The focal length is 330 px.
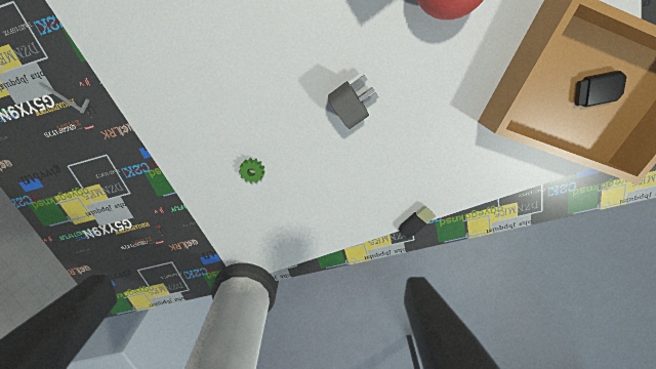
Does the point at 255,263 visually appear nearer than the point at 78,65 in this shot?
No

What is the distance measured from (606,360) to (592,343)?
0.187 m

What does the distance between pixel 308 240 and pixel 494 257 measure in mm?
1463

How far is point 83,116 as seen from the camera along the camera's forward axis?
0.375 m

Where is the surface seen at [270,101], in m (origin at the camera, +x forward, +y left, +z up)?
(0.368, 0.064, 0.091)

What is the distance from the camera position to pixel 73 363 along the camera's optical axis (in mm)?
1005

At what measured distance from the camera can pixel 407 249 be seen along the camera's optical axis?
17.93 inches

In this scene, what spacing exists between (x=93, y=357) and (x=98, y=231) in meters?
0.823

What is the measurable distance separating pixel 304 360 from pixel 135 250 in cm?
176.2

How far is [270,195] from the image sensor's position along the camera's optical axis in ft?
1.373

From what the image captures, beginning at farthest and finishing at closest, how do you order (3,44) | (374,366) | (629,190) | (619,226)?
(374,366) → (619,226) → (629,190) → (3,44)

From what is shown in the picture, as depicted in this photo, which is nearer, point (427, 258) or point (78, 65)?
point (78, 65)

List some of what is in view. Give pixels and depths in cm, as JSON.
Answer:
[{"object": "charger", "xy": [352, 103], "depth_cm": 32.7}, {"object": "plug", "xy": [416, 221], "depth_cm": 42.0}, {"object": "gear", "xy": [249, 174], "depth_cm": 39.8}, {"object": "tray", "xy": [555, 88], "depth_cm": 35.8}, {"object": "hex key", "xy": [66, 99], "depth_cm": 36.4}]

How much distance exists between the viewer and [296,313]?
5.837 feet

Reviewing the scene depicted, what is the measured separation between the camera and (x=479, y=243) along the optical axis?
157.9cm

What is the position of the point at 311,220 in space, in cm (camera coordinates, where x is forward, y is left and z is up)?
(43.5, 2.2, -4.8)

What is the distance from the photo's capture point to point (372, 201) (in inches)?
16.62

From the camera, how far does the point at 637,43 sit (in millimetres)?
338
